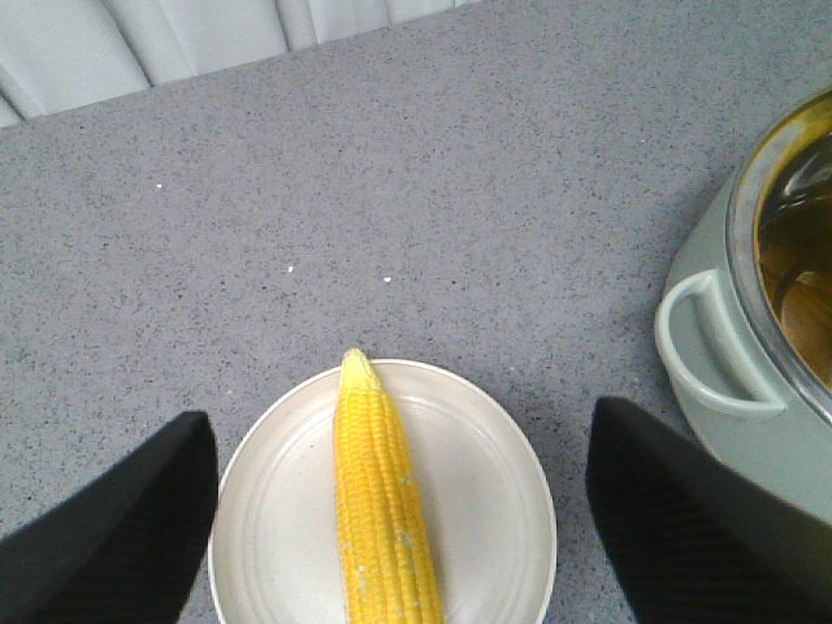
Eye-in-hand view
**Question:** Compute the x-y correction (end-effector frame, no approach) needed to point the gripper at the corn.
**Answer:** Left by 0.002 m, then down by 0.188 m.

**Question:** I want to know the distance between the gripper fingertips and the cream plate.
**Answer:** 0.286 m.

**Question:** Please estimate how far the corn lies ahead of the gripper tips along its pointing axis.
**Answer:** 0.154 m.

